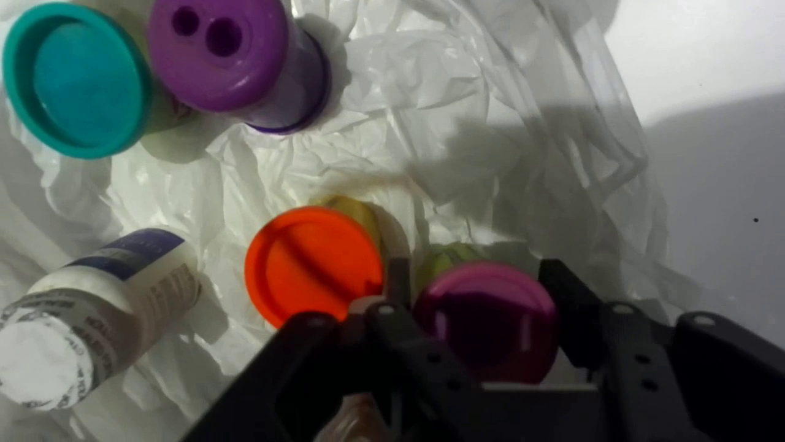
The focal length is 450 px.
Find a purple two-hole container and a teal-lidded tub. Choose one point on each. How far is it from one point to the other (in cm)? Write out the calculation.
Purple two-hole container: pixel (221, 49), depth: about 13.7 cm
Teal-lidded tub: pixel (86, 86), depth: about 15.6 cm
Difference in the image plane: about 5.4 cm
Depth difference = 15.6 - 13.7 = 1.9 cm
Straight-line distance = sqrt(difference in the image plane^2 + depth difference^2) = sqrt(5.4^2 + 1.9^2) = 5.7 cm
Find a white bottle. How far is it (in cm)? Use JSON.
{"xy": [62, 344], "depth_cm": 14.9}
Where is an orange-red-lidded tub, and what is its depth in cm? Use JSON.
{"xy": [313, 264], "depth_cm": 16.5}
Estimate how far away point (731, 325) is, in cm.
11.6
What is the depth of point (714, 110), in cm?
18.3
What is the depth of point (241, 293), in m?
0.217
